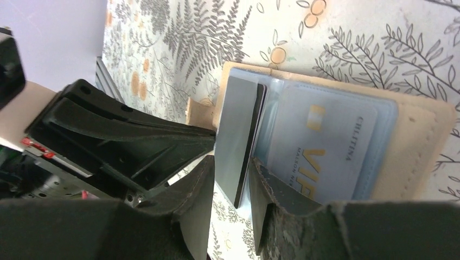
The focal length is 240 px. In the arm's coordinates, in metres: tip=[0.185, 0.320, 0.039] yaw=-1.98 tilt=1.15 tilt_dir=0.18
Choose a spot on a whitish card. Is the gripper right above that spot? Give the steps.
Whitish card: at (320, 147)
Spot straight below the gripper: (267, 157)
Offset right in the picture ~ 0.052 m
Offset up in the picture ~ 0.011 m
Picture right, in the arm's axes = (cos(yaw), sin(yaw)) = (cos(-1.98), sin(-1.98)) = (-0.398, -0.917)
Picture up, in the arm's axes = (-sin(yaw), cos(yaw)) = (0.917, -0.398)
Move = offset right * picture right + offset up * picture up = 0.052 * (-0.398, -0.917) + 0.011 * (0.917, -0.398) = (-0.011, -0.052) m
New position = tip + move = (0.185, 0.320) + (-0.011, -0.052) = (0.174, 0.268) m
Distance to move = sqrt((-0.011)**2 + (-0.052)**2) = 0.053 m
Lined up (within 0.02 m)? 0.053 >= 0.02, so no
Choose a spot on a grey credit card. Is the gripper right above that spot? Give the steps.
Grey credit card: at (236, 124)
Spot straight below the gripper: (267, 157)
Offset right in the picture ~ -0.014 m
Offset up in the picture ~ 0.023 m
Picture right, in the arm's axes = (cos(yaw), sin(yaw)) = (cos(-1.98), sin(-1.98)) = (-0.398, -0.917)
Picture up, in the arm's axes = (-sin(yaw), cos(yaw)) = (0.917, -0.398)
Move = offset right * picture right + offset up * picture up = -0.014 * (-0.398, -0.917) + 0.023 * (0.917, -0.398) = (0.027, 0.004) m
New position = tip + move = (0.185, 0.320) + (0.027, 0.004) = (0.212, 0.324) m
Distance to move = sqrt(0.027**2 + 0.004**2) = 0.027 m
Lined up (within 0.02 m)? 0.027 >= 0.02, so no
